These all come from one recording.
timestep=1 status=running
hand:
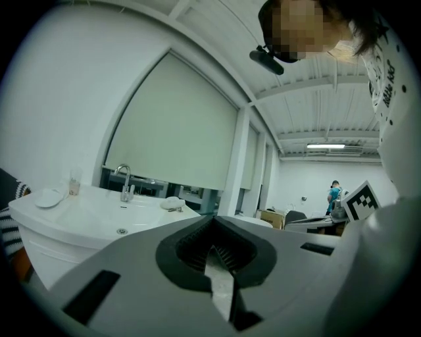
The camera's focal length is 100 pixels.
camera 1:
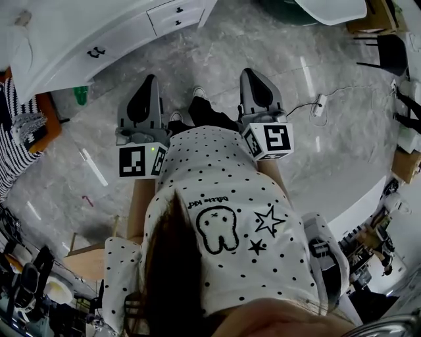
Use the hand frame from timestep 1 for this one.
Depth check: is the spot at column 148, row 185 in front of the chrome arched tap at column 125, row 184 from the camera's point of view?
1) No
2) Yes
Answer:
1
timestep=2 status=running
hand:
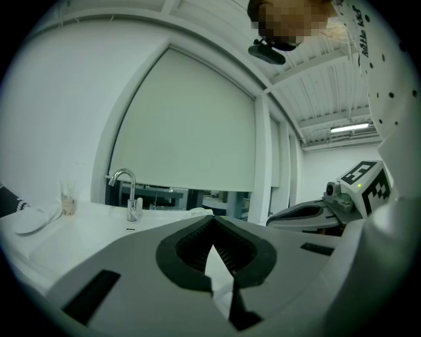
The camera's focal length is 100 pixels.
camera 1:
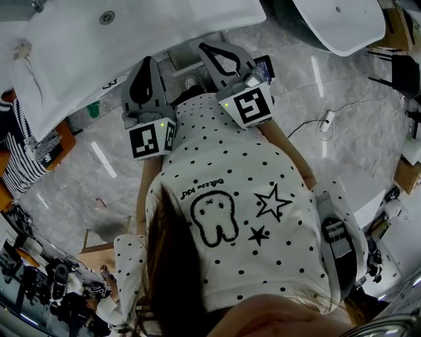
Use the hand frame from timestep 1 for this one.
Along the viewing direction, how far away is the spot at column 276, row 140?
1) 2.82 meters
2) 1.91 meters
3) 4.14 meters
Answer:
1
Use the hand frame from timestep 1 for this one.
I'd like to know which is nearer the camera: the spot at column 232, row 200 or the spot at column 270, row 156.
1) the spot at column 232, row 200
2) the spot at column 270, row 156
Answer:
1
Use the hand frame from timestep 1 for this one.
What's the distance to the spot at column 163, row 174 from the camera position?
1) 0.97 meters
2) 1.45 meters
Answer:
1
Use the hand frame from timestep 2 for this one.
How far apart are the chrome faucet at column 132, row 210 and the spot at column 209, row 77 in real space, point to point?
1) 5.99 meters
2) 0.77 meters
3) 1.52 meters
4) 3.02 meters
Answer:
3
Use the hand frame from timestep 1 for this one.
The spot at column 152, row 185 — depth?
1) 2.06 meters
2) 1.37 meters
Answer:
2
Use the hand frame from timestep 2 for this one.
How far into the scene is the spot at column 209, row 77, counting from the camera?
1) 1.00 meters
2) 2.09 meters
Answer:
1
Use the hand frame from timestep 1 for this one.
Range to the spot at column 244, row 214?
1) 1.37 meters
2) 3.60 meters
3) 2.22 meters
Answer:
3
